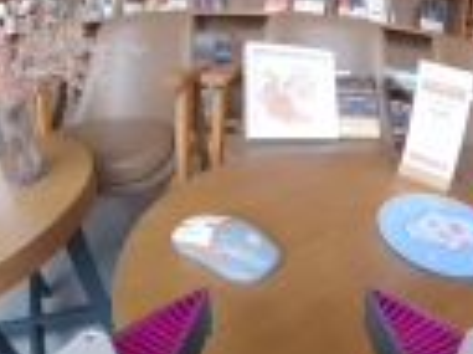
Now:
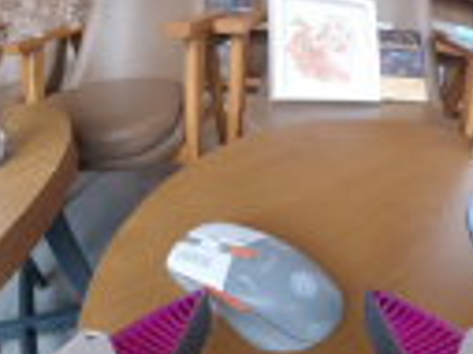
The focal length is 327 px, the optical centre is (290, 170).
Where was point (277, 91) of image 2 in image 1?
[251, 132]
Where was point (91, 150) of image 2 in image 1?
[101, 176]
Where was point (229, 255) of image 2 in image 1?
[211, 226]
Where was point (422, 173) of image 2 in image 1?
[349, 187]
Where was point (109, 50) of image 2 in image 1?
[109, 92]
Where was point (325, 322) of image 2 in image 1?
[265, 262]
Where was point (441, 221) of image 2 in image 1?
[355, 217]
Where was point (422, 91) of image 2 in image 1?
[376, 129]
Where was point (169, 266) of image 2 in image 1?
[174, 237]
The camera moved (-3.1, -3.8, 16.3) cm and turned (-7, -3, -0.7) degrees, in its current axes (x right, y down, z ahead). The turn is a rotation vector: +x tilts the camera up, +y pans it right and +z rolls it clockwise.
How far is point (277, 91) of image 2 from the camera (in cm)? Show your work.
In image 1: (251, 132)
Lens distortion: small
Without the rotation = (251, 132) rotated by (7, 3, 0.7) degrees = (268, 91)
Disparity in x = 268 - 277 = -9 px, too small to triangulate
Depth by eye ~ 73.7 cm
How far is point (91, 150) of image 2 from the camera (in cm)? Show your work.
In image 1: (101, 176)
Lens distortion: too large to triangulate
Depth by eye ~ 60.3 cm
